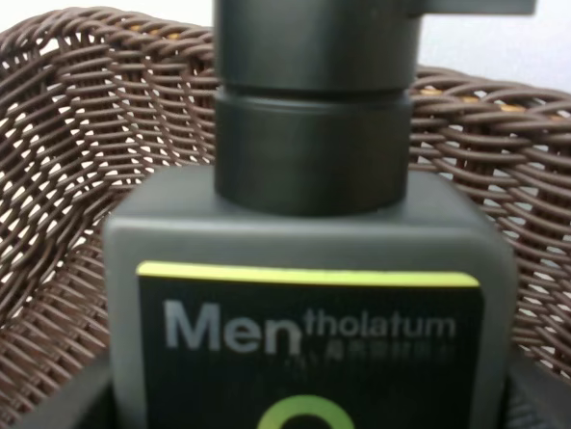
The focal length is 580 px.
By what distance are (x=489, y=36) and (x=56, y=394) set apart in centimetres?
35.6

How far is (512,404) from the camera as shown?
0.334ft

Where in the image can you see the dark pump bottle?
[309, 300]

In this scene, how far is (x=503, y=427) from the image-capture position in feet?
0.341

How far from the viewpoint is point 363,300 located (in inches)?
3.67

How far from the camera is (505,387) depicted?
0.343 ft

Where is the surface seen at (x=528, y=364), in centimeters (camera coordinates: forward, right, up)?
(10.7, 4.4, -2.7)

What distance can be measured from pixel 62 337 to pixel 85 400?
0.231 metres

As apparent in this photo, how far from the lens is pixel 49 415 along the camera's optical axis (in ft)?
0.311

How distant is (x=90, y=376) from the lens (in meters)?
0.110

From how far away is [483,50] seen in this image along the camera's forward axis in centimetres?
37.6

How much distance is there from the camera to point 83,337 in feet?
1.022

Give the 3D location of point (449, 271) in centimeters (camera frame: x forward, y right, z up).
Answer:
(9.2, 2.6, -0.9)
